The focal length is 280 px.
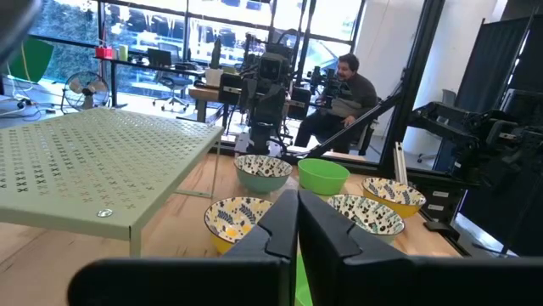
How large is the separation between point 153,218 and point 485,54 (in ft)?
10.838

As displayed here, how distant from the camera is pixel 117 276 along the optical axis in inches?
1.40

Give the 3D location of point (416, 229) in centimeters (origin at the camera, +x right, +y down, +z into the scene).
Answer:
(27.5, 14.1, 52.7)

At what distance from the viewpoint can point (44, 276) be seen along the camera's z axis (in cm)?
29.8

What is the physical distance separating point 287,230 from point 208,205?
442 mm

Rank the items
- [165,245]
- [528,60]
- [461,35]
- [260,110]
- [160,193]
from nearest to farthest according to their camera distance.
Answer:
[160,193] → [165,245] → [260,110] → [528,60] → [461,35]

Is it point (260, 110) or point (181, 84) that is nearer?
point (260, 110)

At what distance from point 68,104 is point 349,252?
4.579m

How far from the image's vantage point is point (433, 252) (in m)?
0.460

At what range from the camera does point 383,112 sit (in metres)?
0.757

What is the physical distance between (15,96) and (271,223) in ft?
15.692

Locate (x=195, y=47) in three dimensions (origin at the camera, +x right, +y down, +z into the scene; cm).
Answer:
(-103.0, -143.4, 361.6)

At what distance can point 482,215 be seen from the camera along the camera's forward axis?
7.989ft

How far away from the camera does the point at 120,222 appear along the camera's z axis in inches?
7.35

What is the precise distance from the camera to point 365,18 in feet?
11.130

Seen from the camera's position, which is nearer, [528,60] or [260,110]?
[260,110]

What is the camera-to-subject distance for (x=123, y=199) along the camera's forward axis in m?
0.212
